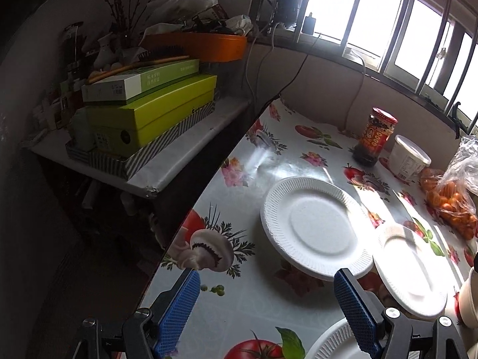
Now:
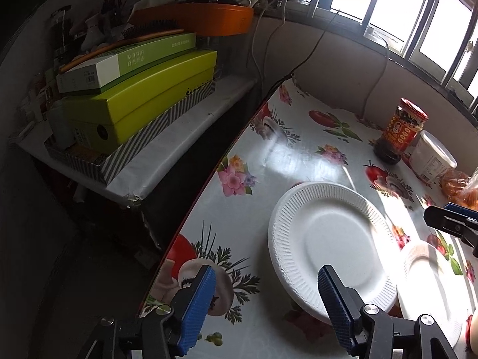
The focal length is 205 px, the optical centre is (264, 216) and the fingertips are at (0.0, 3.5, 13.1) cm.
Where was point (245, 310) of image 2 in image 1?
[243, 267]
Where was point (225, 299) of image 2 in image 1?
[227, 259]
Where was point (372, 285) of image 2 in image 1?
[349, 253]
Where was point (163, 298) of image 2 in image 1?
[177, 256]
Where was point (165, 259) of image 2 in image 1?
[180, 228]
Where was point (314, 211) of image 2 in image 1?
[297, 197]
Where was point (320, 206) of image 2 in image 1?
[302, 194]
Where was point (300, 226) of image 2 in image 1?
[286, 208]
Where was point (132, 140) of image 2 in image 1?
[150, 145]
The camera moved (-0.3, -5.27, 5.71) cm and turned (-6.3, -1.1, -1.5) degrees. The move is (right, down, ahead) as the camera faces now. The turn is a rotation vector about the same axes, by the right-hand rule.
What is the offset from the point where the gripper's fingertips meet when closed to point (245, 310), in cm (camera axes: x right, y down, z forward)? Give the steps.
Match in image 1: (243, 267)
Lens distortion: too large to triangulate
Depth by eye ~ 17.0 cm
Right of the camera ~ -1.7 cm
Down from the camera ~ 8.3 cm
From the fingertips = (right, down, depth) - fingertips = (-1.7, 8.3, 17.0) - (0.0, 3.5, 13.1) = (-1.7, 4.8, 3.9) cm
If I closed now, would that point be between the fingertips? no
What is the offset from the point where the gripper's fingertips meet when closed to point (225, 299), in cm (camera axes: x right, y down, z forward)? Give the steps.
Match in image 1: (227, 259)
Lens distortion: too large to triangulate
Depth by eye ~ 17.2 cm
Right of the camera ~ -3.5 cm
Down from the camera ~ 7.4 cm
From the fingertips = (right, down, depth) - fingertips = (-3.5, 7.4, 17.2) - (0.0, 3.5, 13.1) = (-3.5, 3.9, 4.1) cm
If I closed now, would that point be between the fingertips? no
